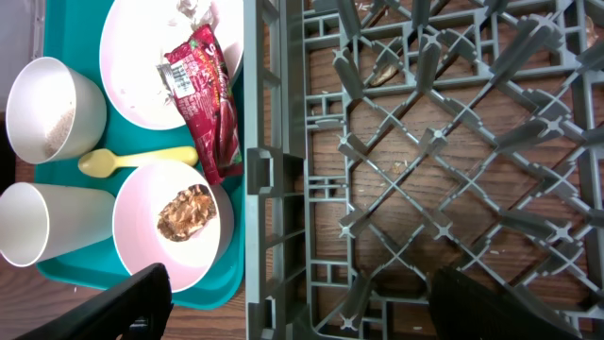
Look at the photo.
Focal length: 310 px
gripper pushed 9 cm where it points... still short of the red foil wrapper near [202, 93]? Yes
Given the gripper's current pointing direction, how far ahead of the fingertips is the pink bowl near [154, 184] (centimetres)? 19.7 cm
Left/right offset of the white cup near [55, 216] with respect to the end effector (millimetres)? 220 mm left
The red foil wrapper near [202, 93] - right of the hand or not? No
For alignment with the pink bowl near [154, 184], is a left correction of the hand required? Yes
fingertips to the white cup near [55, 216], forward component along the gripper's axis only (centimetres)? 15.6 cm
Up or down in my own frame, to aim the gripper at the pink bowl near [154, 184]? Down
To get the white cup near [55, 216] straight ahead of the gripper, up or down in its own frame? Down
